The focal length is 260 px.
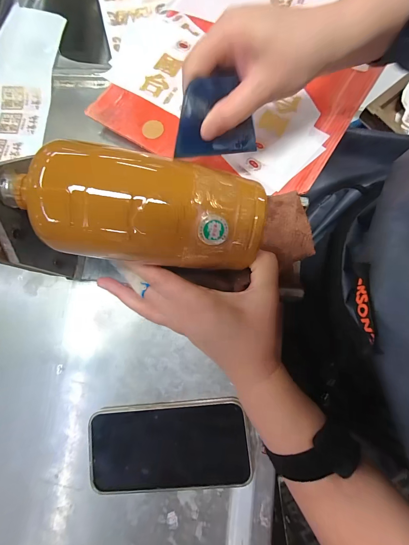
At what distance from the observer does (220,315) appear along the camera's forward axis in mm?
209

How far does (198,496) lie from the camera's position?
10.09 inches

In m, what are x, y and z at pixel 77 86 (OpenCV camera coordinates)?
(-0.171, -0.251, 0.350)

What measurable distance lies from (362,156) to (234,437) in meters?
0.389

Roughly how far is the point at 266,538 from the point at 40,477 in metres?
0.233

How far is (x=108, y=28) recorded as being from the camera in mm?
399

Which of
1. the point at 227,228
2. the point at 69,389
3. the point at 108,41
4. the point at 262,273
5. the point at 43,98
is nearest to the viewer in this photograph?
the point at 227,228

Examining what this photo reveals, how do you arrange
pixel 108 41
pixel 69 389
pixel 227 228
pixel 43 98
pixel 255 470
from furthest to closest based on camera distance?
pixel 108 41 > pixel 43 98 > pixel 69 389 > pixel 255 470 > pixel 227 228

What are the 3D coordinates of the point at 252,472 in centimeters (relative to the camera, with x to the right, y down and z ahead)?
(4.5, 18.7, 24.3)

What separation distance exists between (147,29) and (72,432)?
0.504 metres

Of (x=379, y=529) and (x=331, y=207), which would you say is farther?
(x=331, y=207)

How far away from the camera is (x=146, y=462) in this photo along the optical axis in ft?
0.830

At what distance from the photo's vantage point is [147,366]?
0.278 m

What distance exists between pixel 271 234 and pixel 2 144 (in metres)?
0.369

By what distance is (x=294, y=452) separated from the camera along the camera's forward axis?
205 millimetres

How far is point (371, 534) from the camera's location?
18.8 cm

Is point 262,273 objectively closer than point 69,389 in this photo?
Yes

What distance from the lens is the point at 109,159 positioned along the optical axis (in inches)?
7.36

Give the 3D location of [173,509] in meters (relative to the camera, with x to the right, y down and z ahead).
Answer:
(-0.030, 0.232, 0.255)

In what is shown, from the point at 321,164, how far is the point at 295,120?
6.5 cm

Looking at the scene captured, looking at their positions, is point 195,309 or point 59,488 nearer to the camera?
point 195,309

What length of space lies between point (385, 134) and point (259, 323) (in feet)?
1.091

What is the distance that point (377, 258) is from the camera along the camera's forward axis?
0.179 meters
